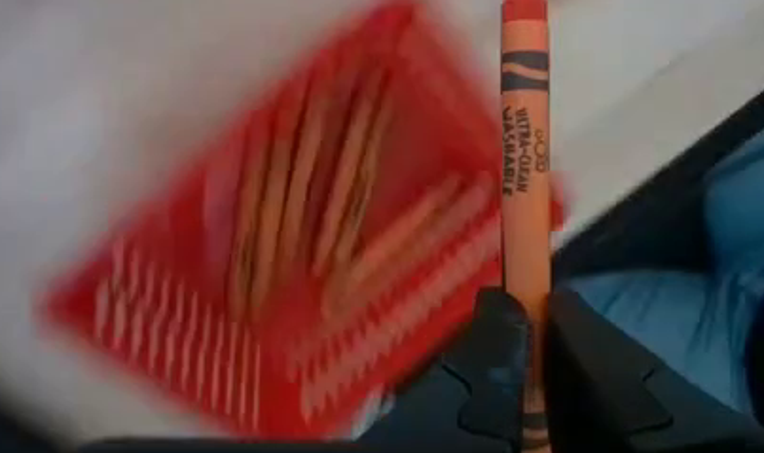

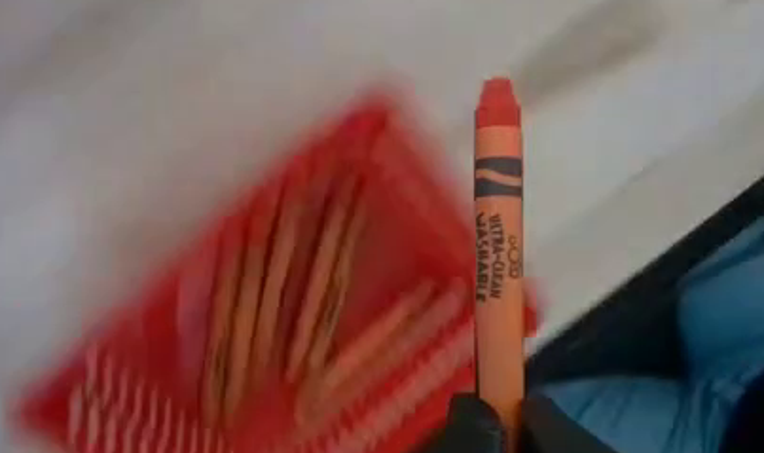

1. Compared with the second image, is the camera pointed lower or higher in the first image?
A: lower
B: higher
A: lower
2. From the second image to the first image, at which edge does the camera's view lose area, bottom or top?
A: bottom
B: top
B: top
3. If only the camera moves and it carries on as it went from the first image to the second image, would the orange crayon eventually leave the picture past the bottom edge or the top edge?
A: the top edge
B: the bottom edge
B: the bottom edge
